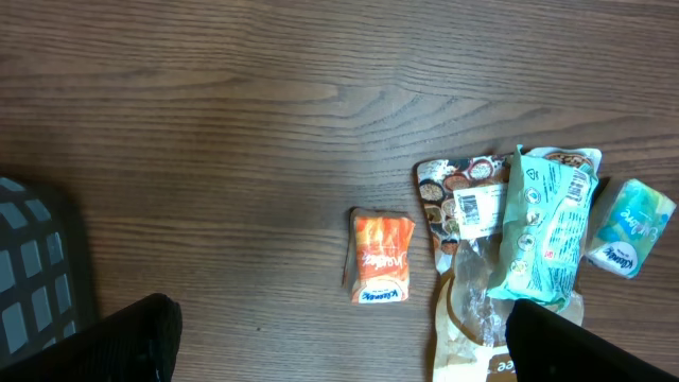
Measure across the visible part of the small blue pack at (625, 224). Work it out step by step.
Actual size ≈ 7.7 cm
Endpoints: (600, 268), (647, 186)
Apparent size = √((647 - 600)² + (268 - 186)²) = 95 px
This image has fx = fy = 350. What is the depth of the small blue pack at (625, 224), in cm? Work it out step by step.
Distance = focal length × actual size / apparent size = 350 × 7.7 / 95 = 28.4 cm
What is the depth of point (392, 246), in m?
0.28
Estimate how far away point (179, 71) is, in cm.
27.6
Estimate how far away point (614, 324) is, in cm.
33.2
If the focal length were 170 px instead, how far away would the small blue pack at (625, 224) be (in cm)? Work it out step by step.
Distance = focal length × actual size / apparent size = 170 × 7.7 / 95 = 13.8 cm
